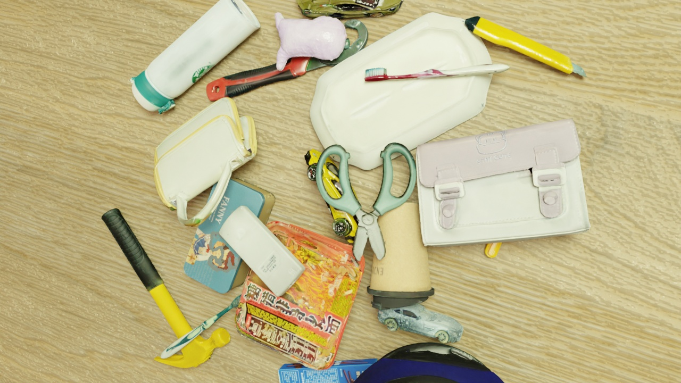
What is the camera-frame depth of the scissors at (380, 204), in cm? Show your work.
Opposite edges: (385, 147), (384, 256)
True span parallel to the image plane ≈ 14.6 cm
Apparent span = √((385 − 384)² + (256 − 147)²) = 109 px
Focal length ≈ 490 px
Distance from the camera = focal length × true span / apparent span = 490 × 14.6 / 109 = 65.6 cm
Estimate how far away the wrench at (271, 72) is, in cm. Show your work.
Opposite edges: (210, 101), (367, 31)
True span parallel to the image plane ≈ 26.1 cm
Apparent span = √((367 − 210)² + (101 − 31)²) = 172 px
Distance from the camera = focal length × true span / apparent span = 490 × 26.1 / 172 = 74.4 cm
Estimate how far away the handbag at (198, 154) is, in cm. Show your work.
Opposite edges: (163, 203), (250, 117)
True span parallel to the image plane ≈ 17.9 cm
Apparent span = √((250 − 163)² + (203 − 117)²) = 122 px
Distance from the camera = focal length × true span / apparent span = 490 × 17.9 / 122 = 71.9 cm
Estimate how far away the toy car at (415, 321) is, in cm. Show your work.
Opposite edges: (378, 310), (463, 331)
True span parallel to the image plane ≈ 12.3 cm
Apparent span = √((463 − 378)² + (331 − 310)²) = 88 px
Distance from the camera = focal length × true span / apparent span = 490 × 12.3 / 88 = 68.5 cm
